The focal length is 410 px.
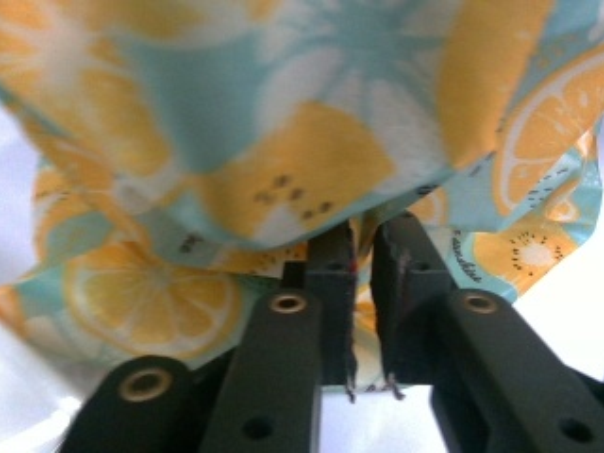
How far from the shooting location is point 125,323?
0.107m

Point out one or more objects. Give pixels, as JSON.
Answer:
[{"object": "cloth", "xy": [299, 161]}]

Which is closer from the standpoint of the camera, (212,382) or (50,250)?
(212,382)

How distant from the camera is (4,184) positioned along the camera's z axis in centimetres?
16.6

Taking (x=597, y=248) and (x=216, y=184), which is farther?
(x=597, y=248)

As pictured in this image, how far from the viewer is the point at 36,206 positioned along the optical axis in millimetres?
131

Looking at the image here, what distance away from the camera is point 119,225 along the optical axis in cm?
11.0

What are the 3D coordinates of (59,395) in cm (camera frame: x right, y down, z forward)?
(-7.4, 5.2, 12.7)

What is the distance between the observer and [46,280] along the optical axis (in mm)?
106

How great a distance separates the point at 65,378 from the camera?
0.129 m

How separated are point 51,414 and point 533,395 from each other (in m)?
0.133

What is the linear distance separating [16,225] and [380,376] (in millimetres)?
144

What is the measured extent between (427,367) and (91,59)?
7.6 cm

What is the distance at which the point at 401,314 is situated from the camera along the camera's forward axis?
0.075 meters

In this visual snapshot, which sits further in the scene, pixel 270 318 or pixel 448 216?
pixel 448 216

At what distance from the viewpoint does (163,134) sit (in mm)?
63

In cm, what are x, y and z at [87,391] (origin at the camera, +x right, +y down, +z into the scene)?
(-6.6, 5.1, 12.8)
